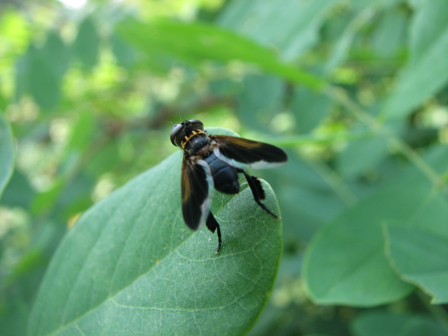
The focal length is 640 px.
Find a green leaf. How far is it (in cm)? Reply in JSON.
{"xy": [205, 48], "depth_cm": 9.6}
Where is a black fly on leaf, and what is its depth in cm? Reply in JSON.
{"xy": [217, 170], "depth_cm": 6.0}
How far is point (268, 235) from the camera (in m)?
0.052
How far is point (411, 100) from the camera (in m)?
0.078
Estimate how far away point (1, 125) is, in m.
0.063
